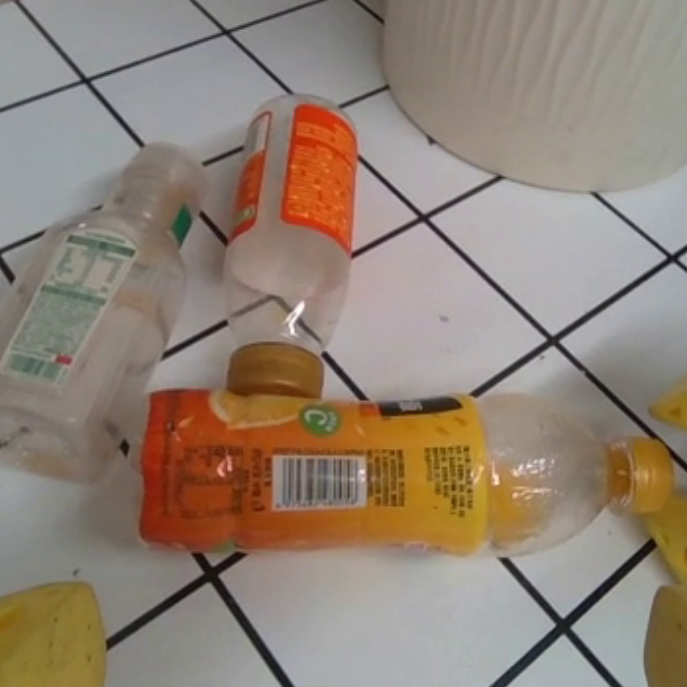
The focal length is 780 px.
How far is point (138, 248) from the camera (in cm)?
32.3
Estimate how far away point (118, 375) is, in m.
0.30
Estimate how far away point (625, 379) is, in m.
0.38
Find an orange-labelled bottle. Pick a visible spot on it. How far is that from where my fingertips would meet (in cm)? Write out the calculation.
Where the fingertips would meet: pixel (375, 622), depth ≈ 9.4 cm
Orange-labelled bottle: pixel (499, 474), depth ≈ 27.8 cm
Forward = object depth - fingertip depth = 27.8 - 9.4 = 18.4 cm
Right of the fingertips ≈ 4.7 cm
Down from the fingertips ≈ 1.4 cm
Total distance = √(forward² + right² + down²) = √(18.4² + 4.7² + 1.4²) = 19.0 cm
